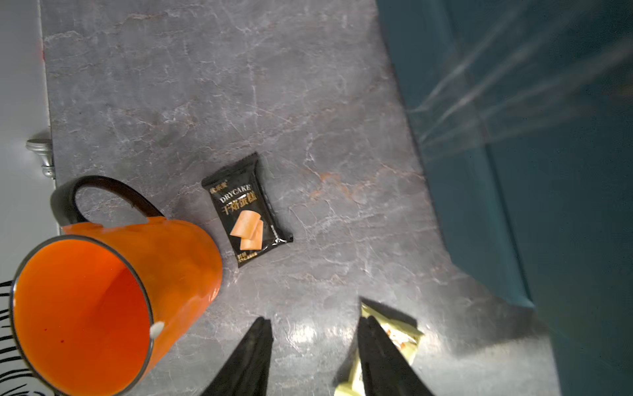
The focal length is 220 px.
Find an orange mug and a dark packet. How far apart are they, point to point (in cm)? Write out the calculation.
Orange mug: pixel (104, 283), depth ≈ 16.5 cm
Dark packet: pixel (256, 234), depth ≈ 18.4 cm
Difference in the image plane ≈ 11.3 cm
Depth difference = 18.4 − 16.5 = 1.9 cm
Distance = √(difference in the image plane² + depth difference²) = √(11.3² + 1.9²) = 11.5 cm
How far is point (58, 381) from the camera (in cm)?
12.3
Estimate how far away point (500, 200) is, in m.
0.101
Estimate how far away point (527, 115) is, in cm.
7.4
